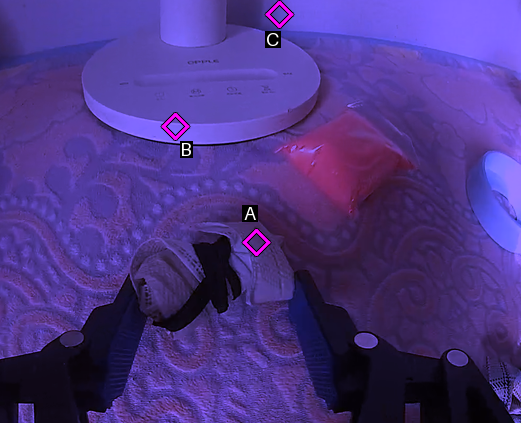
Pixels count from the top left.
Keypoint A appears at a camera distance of 11 cm.
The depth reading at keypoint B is 14 cm.
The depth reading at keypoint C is 27 cm.
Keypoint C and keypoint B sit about 20 cm from each other.
